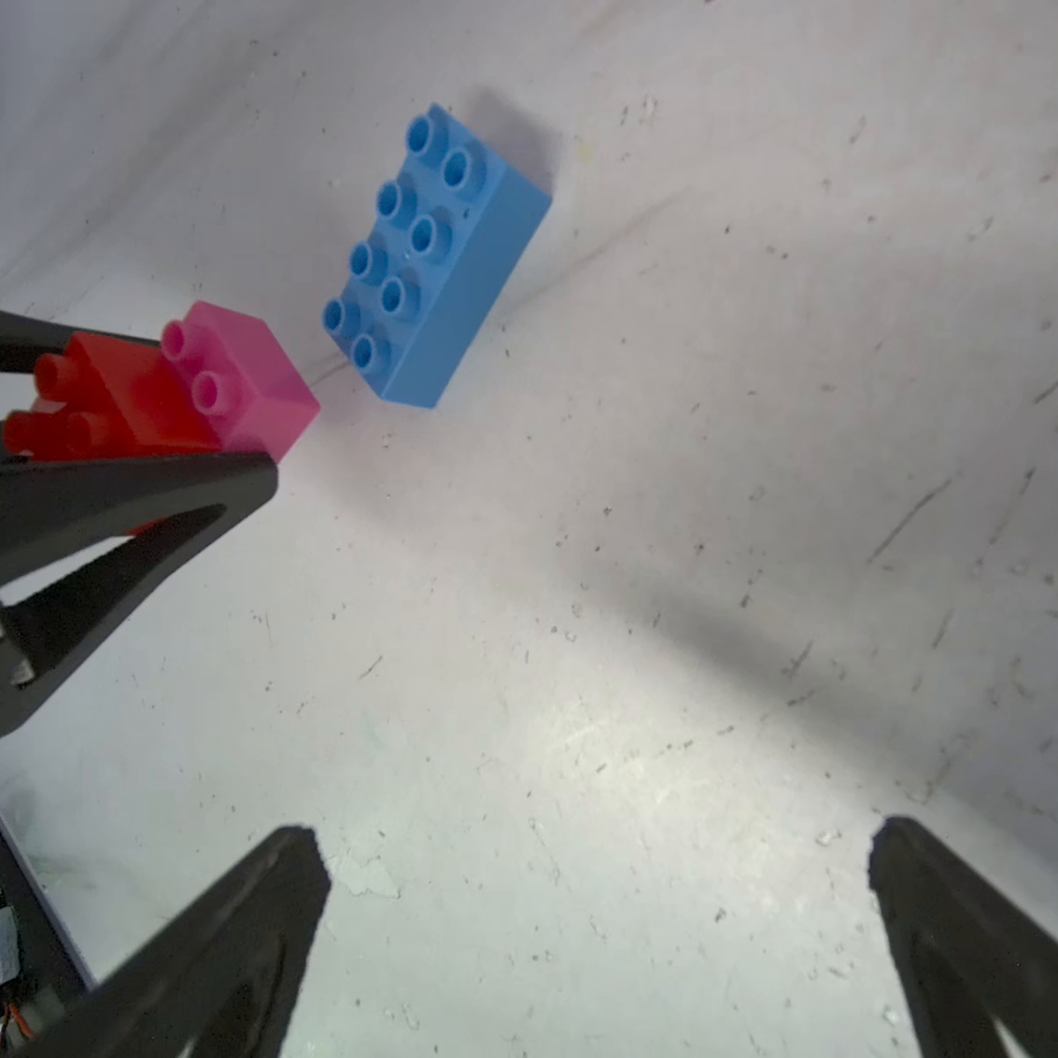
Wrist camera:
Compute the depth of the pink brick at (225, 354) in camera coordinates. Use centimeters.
Roughly 13.8 centimeters.
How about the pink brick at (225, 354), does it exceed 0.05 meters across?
No
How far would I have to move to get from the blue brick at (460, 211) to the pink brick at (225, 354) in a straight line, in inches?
About 2.5 inches.
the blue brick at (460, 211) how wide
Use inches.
roughly 1.4 inches
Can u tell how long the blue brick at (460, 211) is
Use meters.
About 0.061 meters, I think.
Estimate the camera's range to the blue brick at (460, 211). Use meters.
Somewhere near 0.142 meters.
